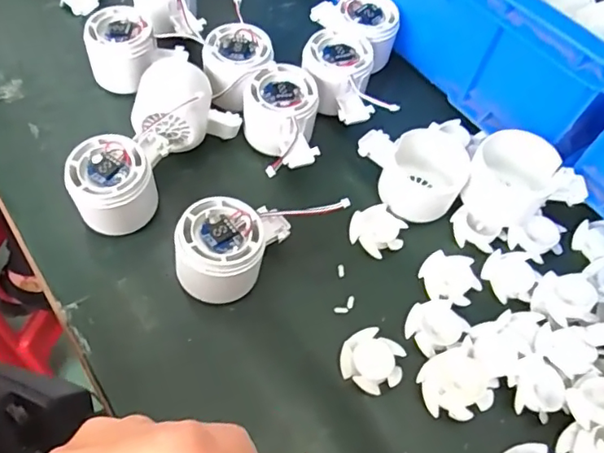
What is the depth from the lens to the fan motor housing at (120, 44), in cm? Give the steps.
Edges: (120, 5), (120, 95)
Actual span across the line of sight ≈ 7.8 cm
Span in pixels = 95 − 5 = 90 px
Focal length ≈ 540 px
Depth = focal length × actual span / span in pixels = 540 × 7.8 / 90 = 46.8 cm
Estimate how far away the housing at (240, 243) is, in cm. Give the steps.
Edges: (190, 205), (345, 209)
Actual span across the line of sight ≈ 10.8 cm
Span in pixels = √((345 − 190)² + (209 − 205)²) = 155 px
Depth = focal length × actual span / span in pixels = 540 × 10.8 / 155 = 37.6 cm
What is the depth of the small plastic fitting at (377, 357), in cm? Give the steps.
Edges: (373, 327), (373, 396)
Actual span across the line of sight ≈ 4.6 cm
Span in pixels = 396 − 327 = 69 px
Depth = focal length × actual span / span in pixels = 540 × 4.6 / 69 = 36.0 cm
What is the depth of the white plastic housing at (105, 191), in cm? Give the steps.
Edges: (111, 134), (111, 236)
Actual span across the line of sight ≈ 7.5 cm
Span in pixels = 236 − 134 = 102 px
Depth = focal length × actual span / span in pixels = 540 × 7.5 / 102 = 39.7 cm
